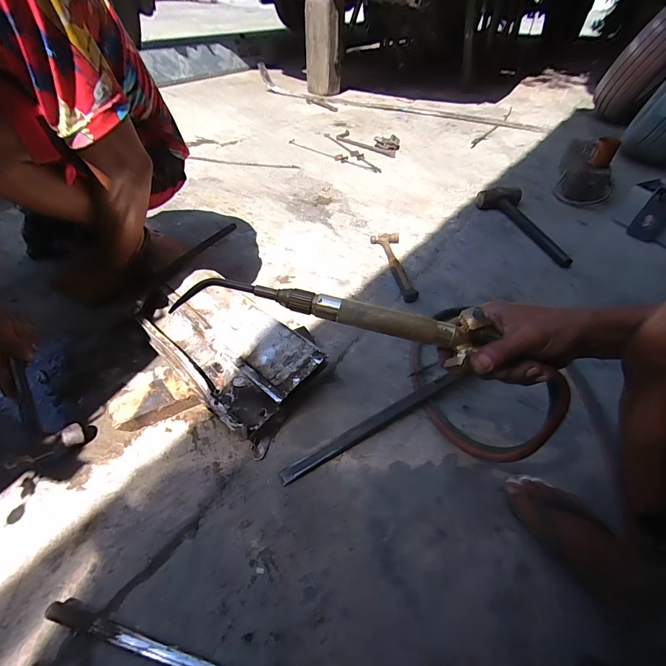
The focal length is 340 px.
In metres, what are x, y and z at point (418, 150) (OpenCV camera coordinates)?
(0.441, -0.937, 1.794)

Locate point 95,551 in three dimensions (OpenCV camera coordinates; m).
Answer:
(-0.348, 0.320, 0.501)

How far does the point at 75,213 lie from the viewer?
61.3cm

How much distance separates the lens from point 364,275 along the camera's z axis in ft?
3.259

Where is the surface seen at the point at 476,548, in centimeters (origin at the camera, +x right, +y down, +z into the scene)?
(21.7, 32.7, 51.0)

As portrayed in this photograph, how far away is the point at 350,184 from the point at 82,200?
3.409 feet

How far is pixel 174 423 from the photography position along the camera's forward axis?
0.648 meters

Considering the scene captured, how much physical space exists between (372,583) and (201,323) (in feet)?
1.795

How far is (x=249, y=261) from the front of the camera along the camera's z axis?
1047mm

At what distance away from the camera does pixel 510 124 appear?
7.200 feet

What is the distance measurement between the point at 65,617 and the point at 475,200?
153.7 centimetres

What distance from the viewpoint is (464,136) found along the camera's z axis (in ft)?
6.486

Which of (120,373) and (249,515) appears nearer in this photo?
(249,515)

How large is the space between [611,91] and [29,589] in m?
3.124

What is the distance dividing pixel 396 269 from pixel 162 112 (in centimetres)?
65.7

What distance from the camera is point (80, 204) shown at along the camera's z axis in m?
0.605

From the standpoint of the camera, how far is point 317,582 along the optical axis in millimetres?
477

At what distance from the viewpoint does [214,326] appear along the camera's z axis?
70.8 cm

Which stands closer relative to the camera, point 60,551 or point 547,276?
point 60,551

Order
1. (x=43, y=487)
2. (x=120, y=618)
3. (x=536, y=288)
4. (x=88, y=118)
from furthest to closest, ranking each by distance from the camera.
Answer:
1. (x=536, y=288)
2. (x=43, y=487)
3. (x=88, y=118)
4. (x=120, y=618)

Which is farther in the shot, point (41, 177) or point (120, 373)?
point (120, 373)

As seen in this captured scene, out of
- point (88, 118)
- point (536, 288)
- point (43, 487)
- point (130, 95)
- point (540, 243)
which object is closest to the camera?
point (88, 118)

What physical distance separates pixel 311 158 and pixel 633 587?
170.9 cm
